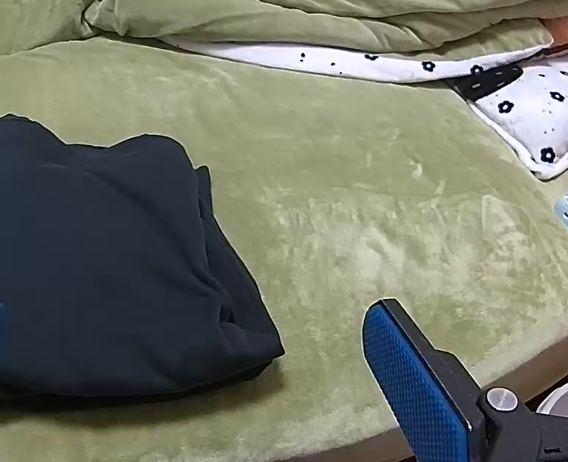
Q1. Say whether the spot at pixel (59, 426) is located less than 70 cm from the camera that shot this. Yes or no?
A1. Yes

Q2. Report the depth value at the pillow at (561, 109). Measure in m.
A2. 0.627 m

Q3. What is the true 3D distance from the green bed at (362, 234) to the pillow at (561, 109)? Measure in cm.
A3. 44.6 cm

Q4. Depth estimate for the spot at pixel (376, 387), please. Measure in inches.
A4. 14.6 in

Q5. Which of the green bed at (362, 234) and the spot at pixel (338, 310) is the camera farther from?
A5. The green bed at (362, 234)

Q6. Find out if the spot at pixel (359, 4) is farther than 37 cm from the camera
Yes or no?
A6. Yes

